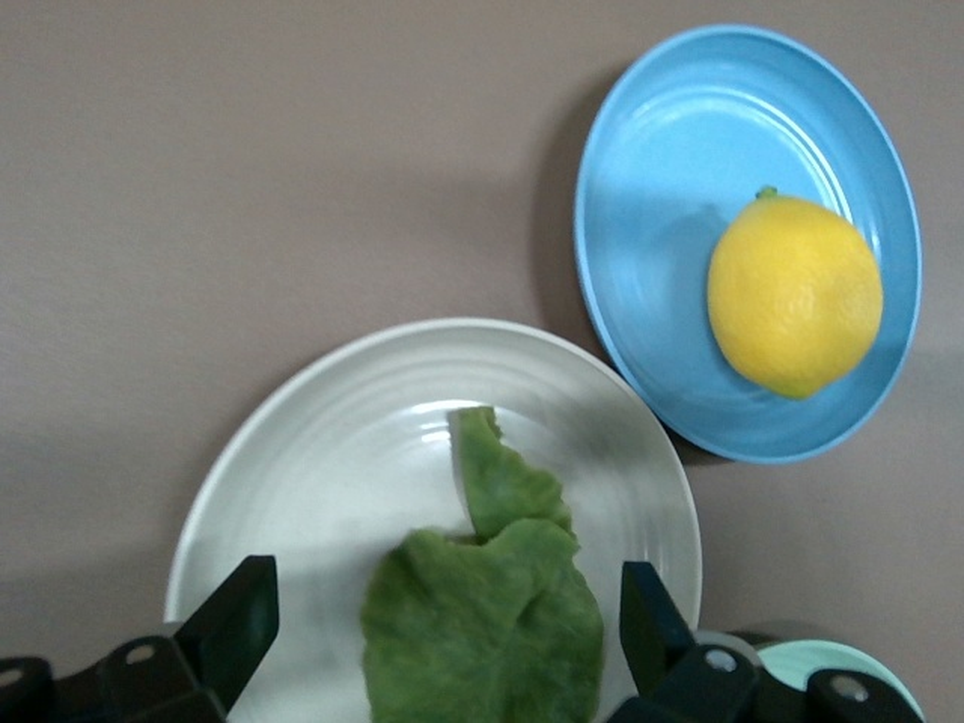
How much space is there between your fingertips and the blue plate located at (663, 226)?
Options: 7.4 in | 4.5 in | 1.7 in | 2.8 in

7.4 in

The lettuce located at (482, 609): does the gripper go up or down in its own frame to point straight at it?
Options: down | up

down

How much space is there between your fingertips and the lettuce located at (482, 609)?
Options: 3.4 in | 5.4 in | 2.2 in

2.2 in

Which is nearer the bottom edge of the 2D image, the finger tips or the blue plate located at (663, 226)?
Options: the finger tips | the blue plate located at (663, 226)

the finger tips

